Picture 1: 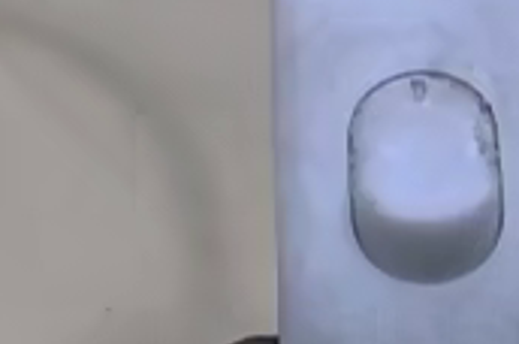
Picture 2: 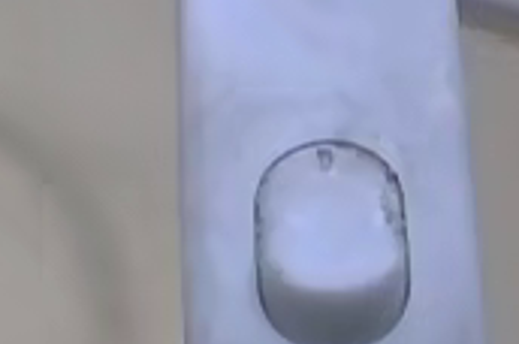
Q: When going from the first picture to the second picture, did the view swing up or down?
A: up
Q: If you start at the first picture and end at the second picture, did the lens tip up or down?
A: up
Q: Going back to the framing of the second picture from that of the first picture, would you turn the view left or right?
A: right
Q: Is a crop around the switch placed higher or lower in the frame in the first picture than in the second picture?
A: higher
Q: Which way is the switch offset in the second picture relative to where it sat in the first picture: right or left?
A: left
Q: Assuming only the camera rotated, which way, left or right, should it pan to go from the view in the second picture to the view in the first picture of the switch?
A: left
